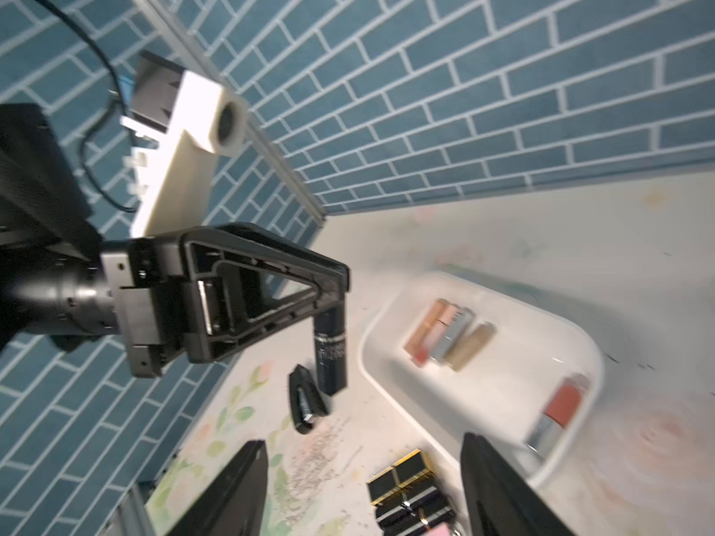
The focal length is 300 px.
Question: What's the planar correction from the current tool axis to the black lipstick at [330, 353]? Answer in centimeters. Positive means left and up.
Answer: [1.7, -3.7]

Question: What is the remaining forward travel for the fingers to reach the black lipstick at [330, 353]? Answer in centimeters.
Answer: 8.7

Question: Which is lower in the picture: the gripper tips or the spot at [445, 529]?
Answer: the spot at [445, 529]

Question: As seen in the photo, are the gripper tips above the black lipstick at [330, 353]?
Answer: no

